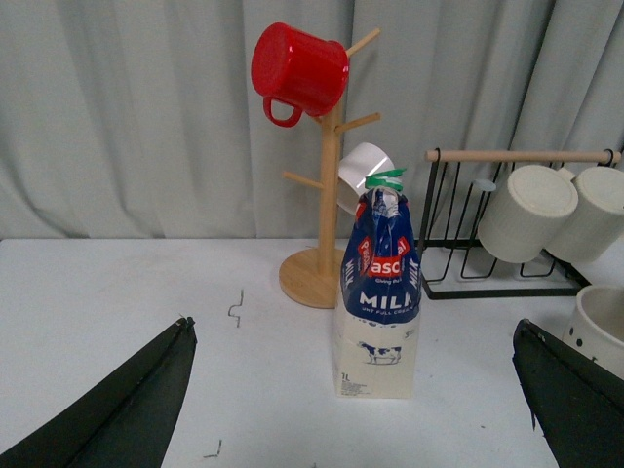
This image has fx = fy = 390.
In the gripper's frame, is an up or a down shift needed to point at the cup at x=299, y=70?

Up

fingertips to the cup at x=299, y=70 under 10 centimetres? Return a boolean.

False

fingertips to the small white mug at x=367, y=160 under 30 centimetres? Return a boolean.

False

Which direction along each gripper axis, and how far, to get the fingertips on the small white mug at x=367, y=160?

Right: 5.8 centimetres, then down: 8.3 centimetres, then forward: 37.8 centimetres

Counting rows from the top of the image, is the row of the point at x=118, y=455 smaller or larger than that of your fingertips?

Larger

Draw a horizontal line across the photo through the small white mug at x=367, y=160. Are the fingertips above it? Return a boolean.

False

